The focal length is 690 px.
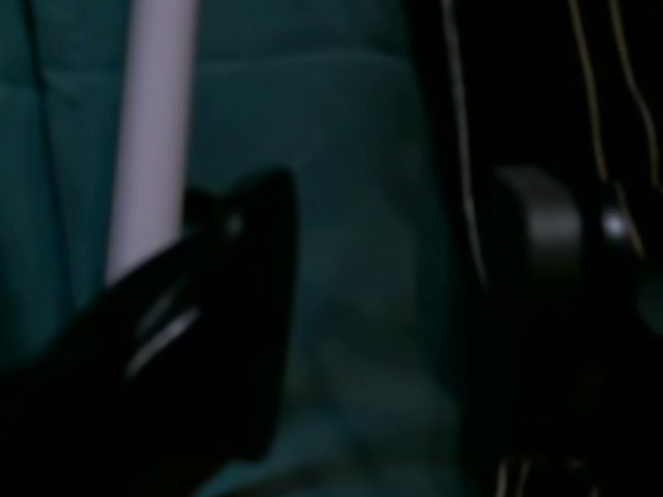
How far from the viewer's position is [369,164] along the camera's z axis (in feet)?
0.71

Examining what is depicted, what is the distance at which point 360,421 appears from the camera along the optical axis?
0.21 metres

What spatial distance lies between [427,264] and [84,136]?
108 millimetres

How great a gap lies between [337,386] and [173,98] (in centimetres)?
9.5

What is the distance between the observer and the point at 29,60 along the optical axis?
17.4 centimetres

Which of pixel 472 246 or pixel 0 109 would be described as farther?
pixel 472 246

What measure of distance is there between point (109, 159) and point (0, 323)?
0.05m

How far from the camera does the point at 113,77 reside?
18.4cm

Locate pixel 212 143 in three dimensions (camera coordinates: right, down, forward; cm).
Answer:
(-3.2, -2.9, 19.7)

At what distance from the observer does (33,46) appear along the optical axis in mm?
176

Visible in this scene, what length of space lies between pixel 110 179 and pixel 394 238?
8.5 centimetres

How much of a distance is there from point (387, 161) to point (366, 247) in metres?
0.03

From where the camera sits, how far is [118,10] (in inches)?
7.28

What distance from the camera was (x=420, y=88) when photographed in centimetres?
22.4

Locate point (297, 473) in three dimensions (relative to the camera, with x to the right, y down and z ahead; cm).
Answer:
(-0.9, 6.7, 20.4)

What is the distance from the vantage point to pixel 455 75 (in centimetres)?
22.7

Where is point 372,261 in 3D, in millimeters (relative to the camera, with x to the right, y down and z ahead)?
(13, 4, 216)

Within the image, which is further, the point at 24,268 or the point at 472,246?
the point at 472,246

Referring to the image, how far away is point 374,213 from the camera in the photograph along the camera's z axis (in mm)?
216

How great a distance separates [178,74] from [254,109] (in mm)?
28
